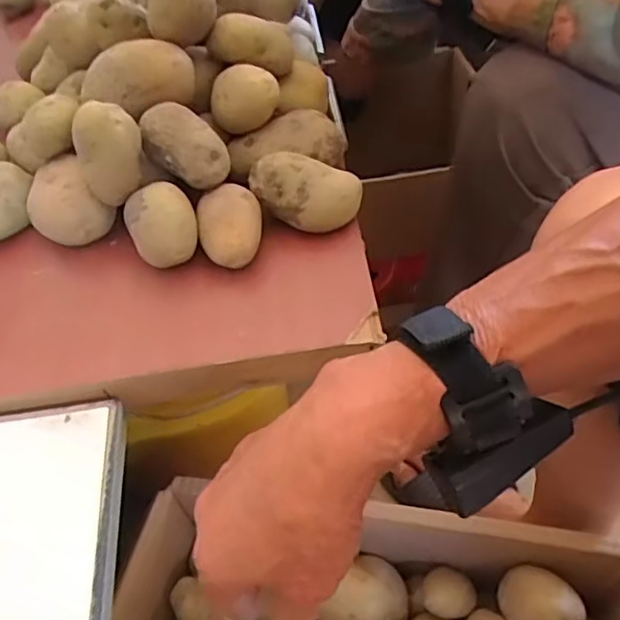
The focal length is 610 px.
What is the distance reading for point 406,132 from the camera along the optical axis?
2.897ft

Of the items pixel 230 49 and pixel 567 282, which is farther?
pixel 230 49

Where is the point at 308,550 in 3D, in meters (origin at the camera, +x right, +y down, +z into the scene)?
(-0.001, 0.104, 0.267)

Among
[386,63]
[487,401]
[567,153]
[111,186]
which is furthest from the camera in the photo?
[386,63]

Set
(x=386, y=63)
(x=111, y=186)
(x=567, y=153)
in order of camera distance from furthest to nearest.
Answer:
(x=386, y=63)
(x=567, y=153)
(x=111, y=186)

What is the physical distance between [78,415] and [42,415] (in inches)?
0.98

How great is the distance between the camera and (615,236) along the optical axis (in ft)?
0.852

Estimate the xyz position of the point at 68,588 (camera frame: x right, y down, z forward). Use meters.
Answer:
(-0.134, 0.154, 0.340)

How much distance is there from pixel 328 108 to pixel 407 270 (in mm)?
372

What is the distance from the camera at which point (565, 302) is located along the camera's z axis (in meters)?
0.258

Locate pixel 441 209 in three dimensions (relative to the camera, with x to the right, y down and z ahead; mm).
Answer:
(163, -124, 760)

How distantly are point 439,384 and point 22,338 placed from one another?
0.326 m

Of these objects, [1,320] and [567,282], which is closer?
[567,282]

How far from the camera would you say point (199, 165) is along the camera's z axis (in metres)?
0.438

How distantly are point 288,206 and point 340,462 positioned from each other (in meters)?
0.243

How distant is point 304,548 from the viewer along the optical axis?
26.6 centimetres

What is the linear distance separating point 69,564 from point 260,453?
6.13 inches

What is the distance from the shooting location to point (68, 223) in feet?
1.502

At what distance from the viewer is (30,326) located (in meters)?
0.453

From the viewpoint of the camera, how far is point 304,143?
0.480m

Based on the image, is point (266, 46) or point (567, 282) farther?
point (266, 46)

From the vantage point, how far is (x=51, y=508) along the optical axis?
0.371 m

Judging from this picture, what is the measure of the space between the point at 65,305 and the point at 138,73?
0.180m
